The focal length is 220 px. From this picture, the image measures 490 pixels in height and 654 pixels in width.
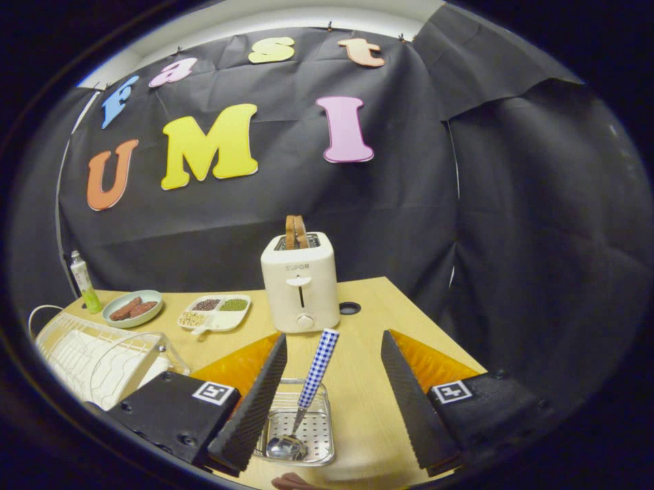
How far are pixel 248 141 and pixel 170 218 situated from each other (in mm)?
378

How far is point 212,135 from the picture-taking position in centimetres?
55.5

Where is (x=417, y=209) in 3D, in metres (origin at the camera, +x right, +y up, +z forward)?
(0.309, 0.142, 0.699)

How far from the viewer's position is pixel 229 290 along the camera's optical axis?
2.141 feet

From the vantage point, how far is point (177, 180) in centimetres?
56.4

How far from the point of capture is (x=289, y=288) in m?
0.34

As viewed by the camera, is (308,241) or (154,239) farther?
(154,239)

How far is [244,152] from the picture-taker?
1.931 feet

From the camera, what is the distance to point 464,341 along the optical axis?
0.67 m

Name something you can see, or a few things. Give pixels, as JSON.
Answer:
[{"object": "small green-and-white bottle", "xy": [84, 282]}, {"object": "pale green bowl", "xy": [133, 307]}]

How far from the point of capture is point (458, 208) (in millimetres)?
704

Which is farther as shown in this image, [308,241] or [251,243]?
[251,243]

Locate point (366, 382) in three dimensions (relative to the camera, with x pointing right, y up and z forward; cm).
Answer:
(5.0, -20.5, 22.8)

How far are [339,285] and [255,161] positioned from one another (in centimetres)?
48.8

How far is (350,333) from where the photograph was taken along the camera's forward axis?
0.36m

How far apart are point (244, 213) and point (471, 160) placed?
2.528ft

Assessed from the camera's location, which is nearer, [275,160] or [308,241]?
[308,241]

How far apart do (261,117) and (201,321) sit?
27.13 inches
